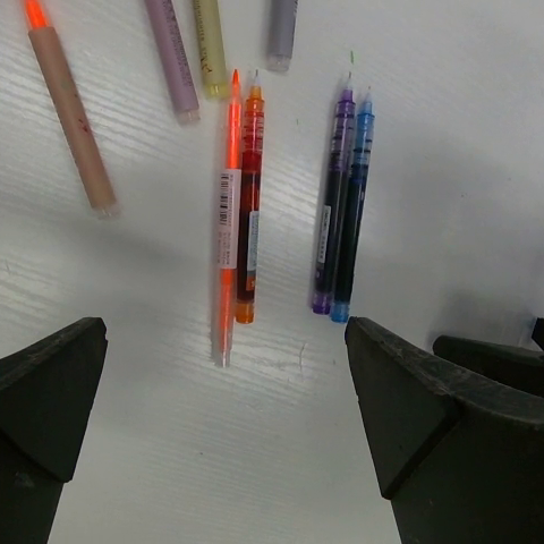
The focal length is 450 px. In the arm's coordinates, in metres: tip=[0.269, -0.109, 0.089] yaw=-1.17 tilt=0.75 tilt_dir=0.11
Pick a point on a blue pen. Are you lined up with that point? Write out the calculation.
Blue pen: at (366, 119)
Where the gripper would land, going straight down: (191, 283)
Gap right in the image ≈ 0.088 m
Gap up in the image ≈ 0.080 m
Image right, in the arm's axes = (cos(yaw), sin(yaw)) = (cos(-1.17), sin(-1.17)) = (0.390, -0.921)
Image up, in the arm's axes = (-sin(yaw), cos(yaw)) = (0.921, 0.390)
Move = gap right × image right + gap up × image up = 0.088 × (0.390, -0.921) + 0.080 × (0.921, 0.390) = (0.108, -0.050) m
New position = tip + move = (0.269, -0.109) + (0.108, -0.050) = (0.377, -0.159) m
Distance to move = √(0.108² + (-0.050)²) = 0.119 m
Lined up (within 0.02 m)? 0.119 ≥ 0.02, so no
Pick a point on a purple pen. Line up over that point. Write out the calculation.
Purple pen: at (341, 146)
Where the gripper would land, going straight down: (191, 283)
Gap right in the image ≈ 0.075 m
Gap up in the image ≈ 0.067 m
Image right, in the arm's axes = (cos(yaw), sin(yaw)) = (cos(-1.17), sin(-1.17)) = (0.390, -0.921)
Image up, in the arm's axes = (-sin(yaw), cos(yaw)) = (0.921, 0.390)
Move = gap right × image right + gap up × image up = 0.075 × (0.390, -0.921) + 0.067 × (0.921, 0.390) = (0.091, -0.043) m
New position = tip + move = (0.269, -0.109) + (0.091, -0.043) = (0.360, -0.152) m
Distance to move = √(0.091² + (-0.043)²) = 0.101 m
Already lined up (within 0.02 m)? 0.101 ≥ 0.02, so no
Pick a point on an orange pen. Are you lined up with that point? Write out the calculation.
Orange pen: at (230, 193)
Where the gripper would land, going straight down: (191, 283)
Gap right in the image ≈ 0.018 m
Gap up in the image ≈ 0.045 m
Image right, in the arm's axes = (cos(yaw), sin(yaw)) = (cos(-1.17), sin(-1.17)) = (0.390, -0.921)
Image up, in the arm's axes = (-sin(yaw), cos(yaw)) = (0.921, 0.390)
Move = gap right × image right + gap up × image up = 0.018 × (0.390, -0.921) + 0.045 × (0.921, 0.390) = (0.048, 0.001) m
New position = tip + move = (0.269, -0.109) + (0.048, 0.001) = (0.317, -0.108) m
Distance to move = √(0.048² + 0.001²) = 0.048 m
Lined up (within 0.02 m)? 0.048 ≥ 0.02, so no
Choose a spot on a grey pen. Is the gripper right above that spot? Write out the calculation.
Grey pen: at (282, 19)
Where the gripper would land, going straight down: (191, 283)
Gap right in the image ≈ 0.042 m
Gap up in the image ≈ 0.121 m
Image right, in the arm's axes = (cos(yaw), sin(yaw)) = (cos(-1.17), sin(-1.17)) = (0.390, -0.921)
Image up, in the arm's axes = (-sin(yaw), cos(yaw)) = (0.921, 0.390)
Move = gap right × image right + gap up × image up = 0.042 × (0.390, -0.921) + 0.121 × (0.921, 0.390) = (0.128, 0.009) m
New position = tip + move = (0.269, -0.109) + (0.128, 0.009) = (0.397, -0.100) m
Distance to move = √(0.128² + 0.009²) = 0.128 m
Lined up (within 0.02 m)? 0.128 ≥ 0.02, so no
